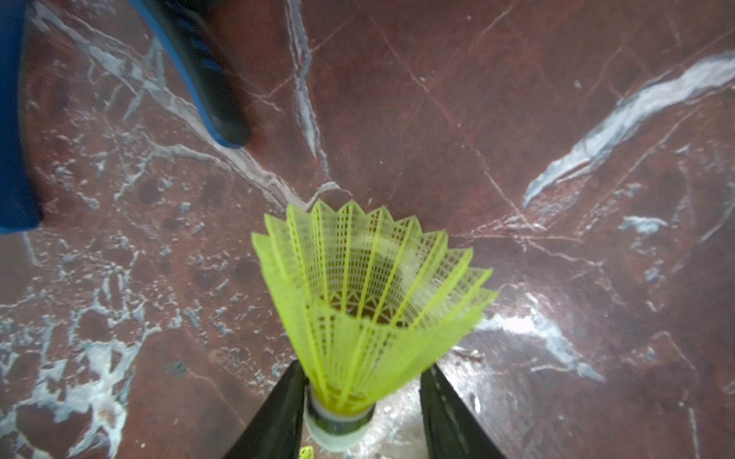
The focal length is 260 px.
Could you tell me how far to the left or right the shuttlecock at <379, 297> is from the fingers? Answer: 0.7 centimetres right
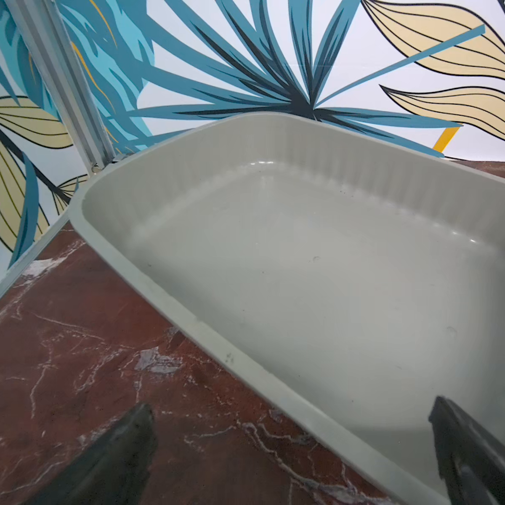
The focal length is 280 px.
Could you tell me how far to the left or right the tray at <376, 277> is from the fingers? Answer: 7.4 centimetres right
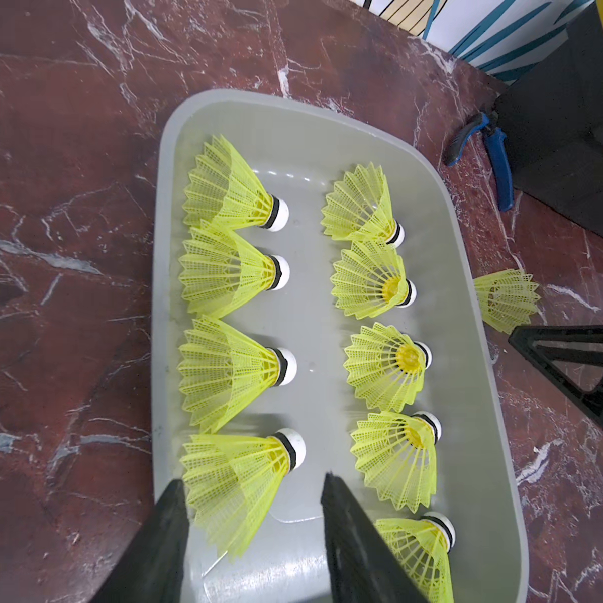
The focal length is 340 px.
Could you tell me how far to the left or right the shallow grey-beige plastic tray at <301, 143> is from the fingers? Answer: 3.8 centimetres right
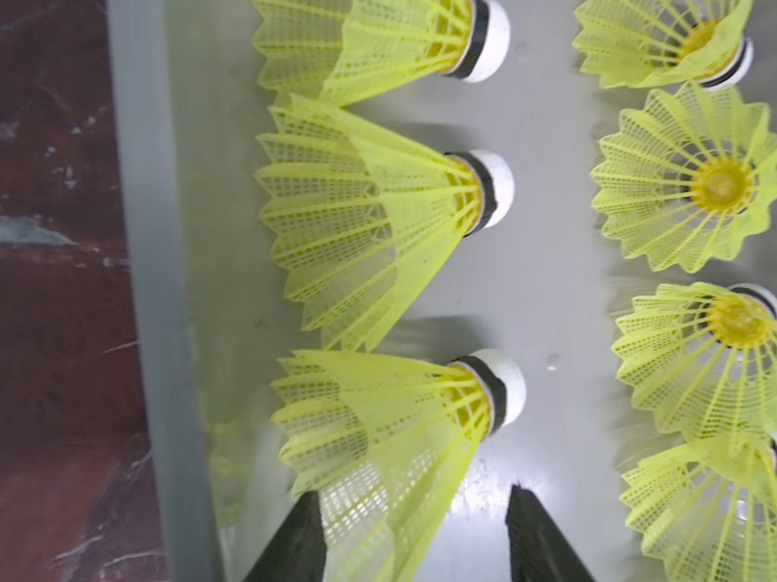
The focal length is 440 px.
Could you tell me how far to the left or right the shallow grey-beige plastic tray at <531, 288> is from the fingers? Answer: 4.6 centimetres right
